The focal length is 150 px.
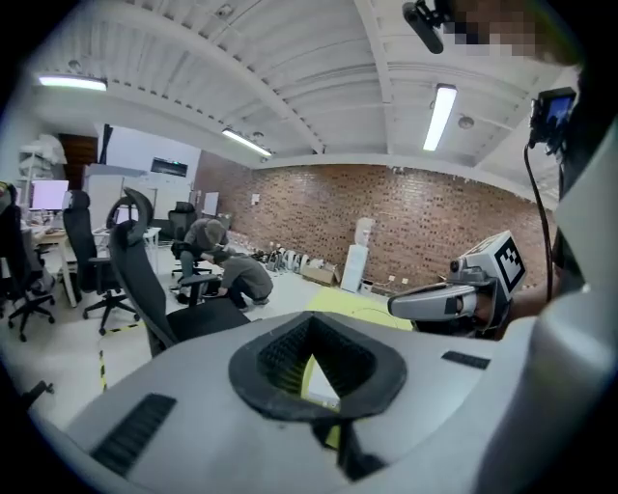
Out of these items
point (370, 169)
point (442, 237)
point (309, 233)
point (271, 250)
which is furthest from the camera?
point (271, 250)

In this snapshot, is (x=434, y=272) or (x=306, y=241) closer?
(x=434, y=272)

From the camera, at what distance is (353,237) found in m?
2.77

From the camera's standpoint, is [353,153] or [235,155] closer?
[353,153]

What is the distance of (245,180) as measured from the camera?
422.2cm

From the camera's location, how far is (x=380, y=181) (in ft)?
8.11

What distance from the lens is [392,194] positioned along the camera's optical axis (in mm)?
2391

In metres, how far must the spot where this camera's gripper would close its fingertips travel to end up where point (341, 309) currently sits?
0.58

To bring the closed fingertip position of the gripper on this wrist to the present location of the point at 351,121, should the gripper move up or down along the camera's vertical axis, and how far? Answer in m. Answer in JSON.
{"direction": "up", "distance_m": 2.086}

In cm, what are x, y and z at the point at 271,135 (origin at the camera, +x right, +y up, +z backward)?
(-84.5, 241.3, -279.4)

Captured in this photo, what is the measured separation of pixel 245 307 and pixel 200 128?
3626 millimetres

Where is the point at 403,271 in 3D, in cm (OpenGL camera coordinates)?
(169.1, -52.1, -235.7)

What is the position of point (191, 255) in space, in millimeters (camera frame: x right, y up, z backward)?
(-1305, -137, -1362)

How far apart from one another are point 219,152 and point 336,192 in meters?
2.98

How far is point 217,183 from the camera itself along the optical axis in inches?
200.53

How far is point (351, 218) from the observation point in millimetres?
2773

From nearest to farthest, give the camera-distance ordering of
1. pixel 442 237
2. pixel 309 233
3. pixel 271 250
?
pixel 442 237 → pixel 309 233 → pixel 271 250

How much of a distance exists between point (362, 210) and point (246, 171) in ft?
12.46

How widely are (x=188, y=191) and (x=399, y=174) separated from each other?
4919 millimetres

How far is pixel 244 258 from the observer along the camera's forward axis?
1.47 metres

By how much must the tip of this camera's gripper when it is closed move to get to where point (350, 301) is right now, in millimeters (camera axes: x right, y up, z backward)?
(197, -244, -587)

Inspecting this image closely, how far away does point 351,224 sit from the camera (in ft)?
9.13

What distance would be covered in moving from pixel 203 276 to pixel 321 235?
8.191 ft

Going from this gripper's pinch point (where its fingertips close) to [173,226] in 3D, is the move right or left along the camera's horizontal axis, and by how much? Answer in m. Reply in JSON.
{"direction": "left", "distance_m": 1.901}

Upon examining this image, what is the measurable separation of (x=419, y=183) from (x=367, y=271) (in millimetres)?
1896

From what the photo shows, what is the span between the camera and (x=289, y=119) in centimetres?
196.6

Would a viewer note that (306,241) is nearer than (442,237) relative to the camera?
No
